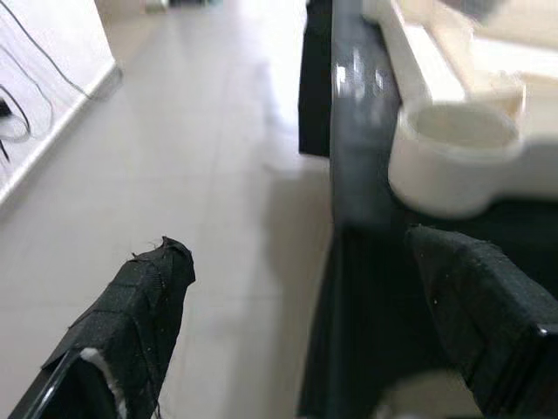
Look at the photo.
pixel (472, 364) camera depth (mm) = 74
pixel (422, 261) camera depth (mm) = 96
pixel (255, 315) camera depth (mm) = 883
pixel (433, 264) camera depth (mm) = 90
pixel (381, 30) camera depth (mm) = 358
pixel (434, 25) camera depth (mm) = 340
